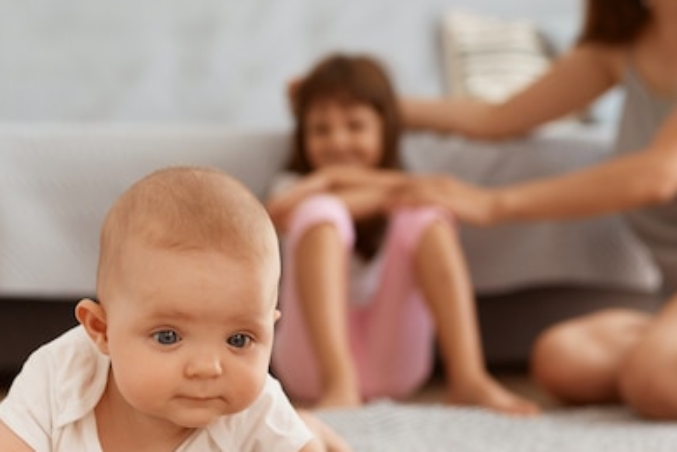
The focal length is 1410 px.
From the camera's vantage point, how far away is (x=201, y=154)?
2225mm

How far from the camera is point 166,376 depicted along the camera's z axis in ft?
2.91

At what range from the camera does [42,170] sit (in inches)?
85.7

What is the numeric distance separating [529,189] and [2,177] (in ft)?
2.61

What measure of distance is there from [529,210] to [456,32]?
126 centimetres

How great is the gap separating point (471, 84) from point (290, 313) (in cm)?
115

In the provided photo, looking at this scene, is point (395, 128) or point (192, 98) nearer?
point (395, 128)

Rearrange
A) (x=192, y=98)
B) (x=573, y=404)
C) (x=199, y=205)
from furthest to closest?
(x=192, y=98) → (x=573, y=404) → (x=199, y=205)

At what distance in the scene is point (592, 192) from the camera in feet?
6.51

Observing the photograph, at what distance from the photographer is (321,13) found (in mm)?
3291

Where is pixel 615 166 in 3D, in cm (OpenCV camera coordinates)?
(39, -8, 197)

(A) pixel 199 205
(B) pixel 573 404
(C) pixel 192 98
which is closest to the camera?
(A) pixel 199 205

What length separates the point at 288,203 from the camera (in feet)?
6.76

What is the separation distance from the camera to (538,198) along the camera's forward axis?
79.6 inches

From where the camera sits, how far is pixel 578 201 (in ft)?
6.54

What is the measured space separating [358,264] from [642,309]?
1.78ft

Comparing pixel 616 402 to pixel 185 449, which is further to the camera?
pixel 616 402

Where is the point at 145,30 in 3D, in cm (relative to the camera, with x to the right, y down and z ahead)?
(-44, -44, 322)

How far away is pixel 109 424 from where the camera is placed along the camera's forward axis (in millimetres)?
984

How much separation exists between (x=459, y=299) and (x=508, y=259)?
24cm

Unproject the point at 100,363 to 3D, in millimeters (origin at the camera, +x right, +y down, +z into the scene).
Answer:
(-168, 98, 1003)

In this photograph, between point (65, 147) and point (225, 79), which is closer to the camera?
point (65, 147)

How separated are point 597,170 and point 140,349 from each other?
1.22m
